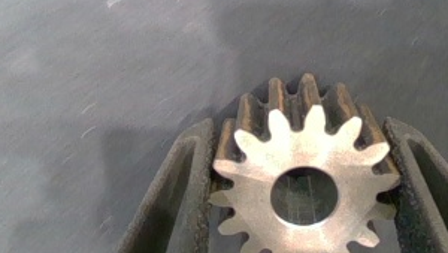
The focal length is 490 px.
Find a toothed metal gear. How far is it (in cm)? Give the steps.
Location: (302, 135)
Edge pixels: (213, 166), (398, 182)
Apparent size = sqrt((398 - 213)**2 + (182 - 166)**2) = 186 px
Real size ~ 4.0 cm
Distance = focal length * real size / apparent size = 490 * 4.0 / 186 = 10.5 cm
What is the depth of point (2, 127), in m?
0.138
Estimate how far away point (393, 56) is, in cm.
12.4
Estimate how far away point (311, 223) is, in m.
0.112
